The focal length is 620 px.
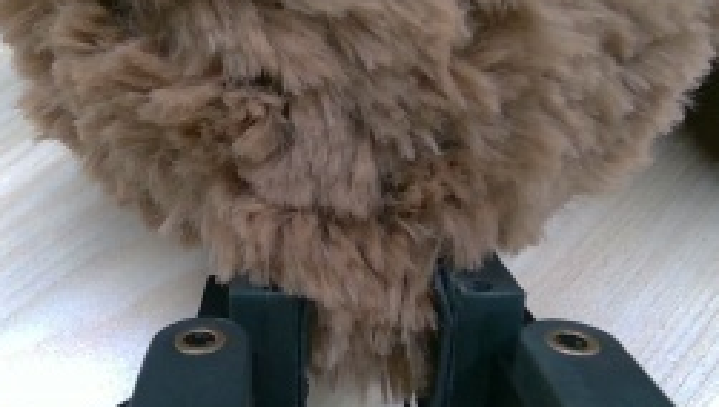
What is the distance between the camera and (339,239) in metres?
0.083

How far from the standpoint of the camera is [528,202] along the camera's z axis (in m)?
0.087

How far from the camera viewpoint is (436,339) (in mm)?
86

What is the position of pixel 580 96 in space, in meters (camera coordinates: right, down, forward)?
(0.028, -0.014, 0.082)

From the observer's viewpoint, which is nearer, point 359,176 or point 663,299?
point 359,176

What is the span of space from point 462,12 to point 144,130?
42 millimetres

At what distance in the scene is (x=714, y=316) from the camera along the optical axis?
14.9 centimetres

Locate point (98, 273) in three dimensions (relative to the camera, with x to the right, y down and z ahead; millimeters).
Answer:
(-64, 17, 146)

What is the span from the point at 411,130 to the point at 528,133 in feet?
0.051

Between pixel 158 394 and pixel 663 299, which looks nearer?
pixel 158 394

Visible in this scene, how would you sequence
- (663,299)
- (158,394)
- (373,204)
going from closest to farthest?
(158,394) < (373,204) < (663,299)

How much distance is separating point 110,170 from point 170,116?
0.017m

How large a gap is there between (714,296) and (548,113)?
0.096 meters

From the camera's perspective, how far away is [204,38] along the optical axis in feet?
0.244

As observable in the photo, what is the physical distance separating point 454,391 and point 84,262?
10.3 cm

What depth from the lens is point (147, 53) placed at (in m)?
0.076

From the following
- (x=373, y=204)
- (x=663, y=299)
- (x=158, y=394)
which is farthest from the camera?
(x=663, y=299)

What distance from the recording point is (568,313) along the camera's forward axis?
0.147 meters

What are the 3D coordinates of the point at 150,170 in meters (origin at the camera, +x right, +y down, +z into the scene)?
(-0.029, -0.004, 0.082)

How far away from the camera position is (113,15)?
3.00 inches

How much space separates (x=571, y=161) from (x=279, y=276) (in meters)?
0.043

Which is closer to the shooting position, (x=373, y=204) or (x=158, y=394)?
(x=158, y=394)

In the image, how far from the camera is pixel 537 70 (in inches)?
3.11
